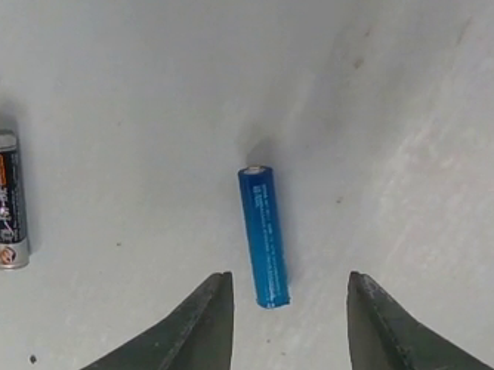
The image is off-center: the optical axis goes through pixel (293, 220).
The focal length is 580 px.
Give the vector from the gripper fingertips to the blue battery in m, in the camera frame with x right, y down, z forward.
(-0.009, -0.022, 0.019)
